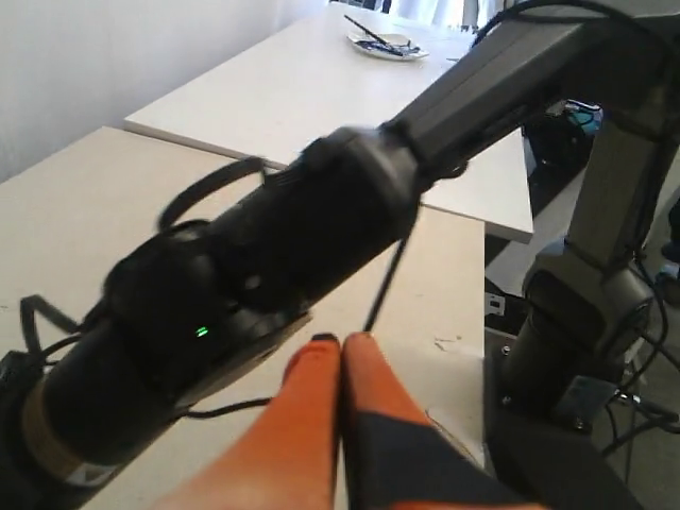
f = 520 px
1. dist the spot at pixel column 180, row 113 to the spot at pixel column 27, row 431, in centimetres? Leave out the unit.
92.6
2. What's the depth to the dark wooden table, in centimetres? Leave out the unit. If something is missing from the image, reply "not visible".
not visible
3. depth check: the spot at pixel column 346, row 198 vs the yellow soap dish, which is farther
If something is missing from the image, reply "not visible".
not visible
